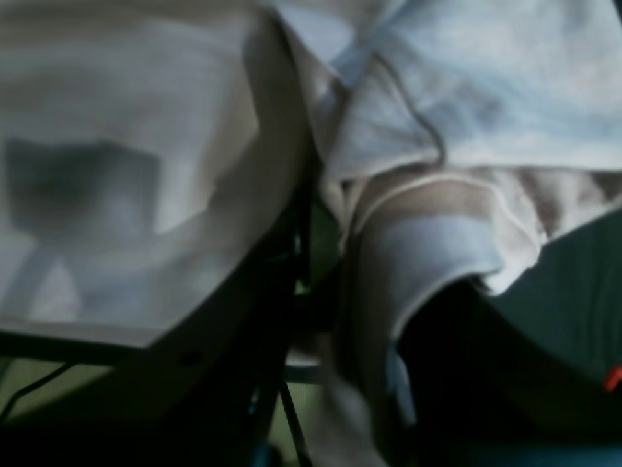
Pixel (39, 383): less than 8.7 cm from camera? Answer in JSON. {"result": false}
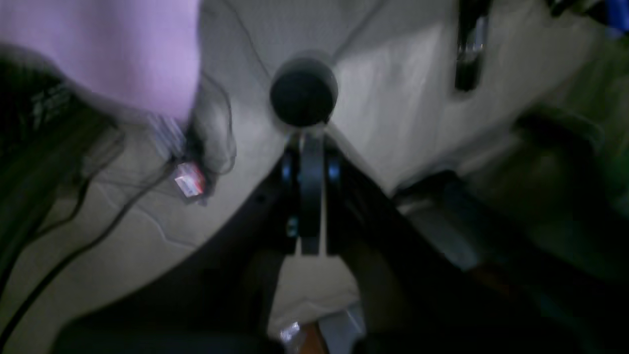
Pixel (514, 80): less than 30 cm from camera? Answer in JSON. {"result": false}
